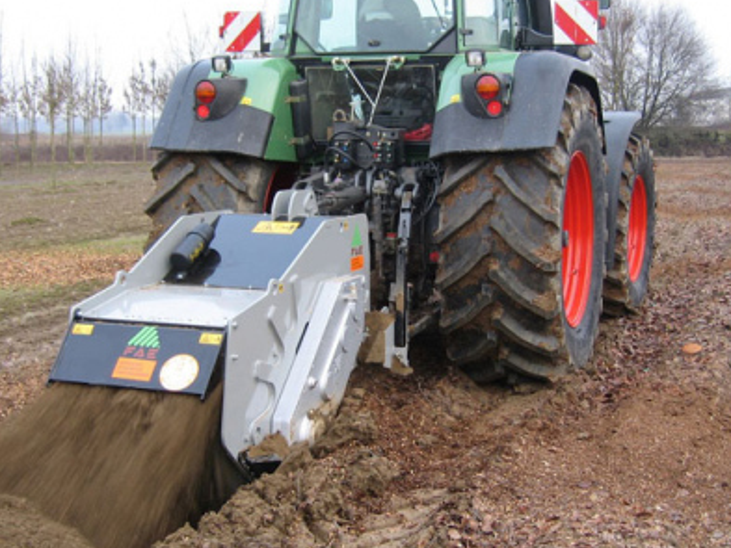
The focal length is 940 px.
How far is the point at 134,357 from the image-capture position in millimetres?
3471

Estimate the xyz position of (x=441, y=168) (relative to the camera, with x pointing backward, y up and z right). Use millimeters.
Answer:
(-4985, 559, 403)

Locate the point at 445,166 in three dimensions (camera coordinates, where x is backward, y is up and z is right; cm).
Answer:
(-480, 55, 41)

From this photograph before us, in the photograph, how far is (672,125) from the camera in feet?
145

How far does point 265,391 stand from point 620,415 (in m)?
1.93

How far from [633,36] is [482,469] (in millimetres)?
42506

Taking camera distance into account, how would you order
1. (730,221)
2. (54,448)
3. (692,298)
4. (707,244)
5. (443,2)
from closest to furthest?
(54,448)
(443,2)
(692,298)
(707,244)
(730,221)

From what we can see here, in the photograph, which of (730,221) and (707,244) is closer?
(707,244)

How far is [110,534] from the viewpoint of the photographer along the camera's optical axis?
3.14 meters

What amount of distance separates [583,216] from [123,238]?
8.11 metres

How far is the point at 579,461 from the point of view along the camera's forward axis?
404 cm

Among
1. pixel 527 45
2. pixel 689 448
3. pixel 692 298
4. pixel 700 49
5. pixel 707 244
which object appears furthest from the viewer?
pixel 700 49

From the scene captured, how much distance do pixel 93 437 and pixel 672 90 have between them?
1809 inches

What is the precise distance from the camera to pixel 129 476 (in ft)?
10.6

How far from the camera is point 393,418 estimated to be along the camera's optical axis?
437 cm

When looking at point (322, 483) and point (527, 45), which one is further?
point (527, 45)

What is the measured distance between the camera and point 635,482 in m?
3.81

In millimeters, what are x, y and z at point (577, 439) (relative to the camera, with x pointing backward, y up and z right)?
(-4308, -759, 972)

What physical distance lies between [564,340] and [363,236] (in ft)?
3.71

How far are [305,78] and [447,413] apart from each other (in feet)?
6.59

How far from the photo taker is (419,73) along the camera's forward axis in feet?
16.9

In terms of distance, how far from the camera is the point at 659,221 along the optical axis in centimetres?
1351
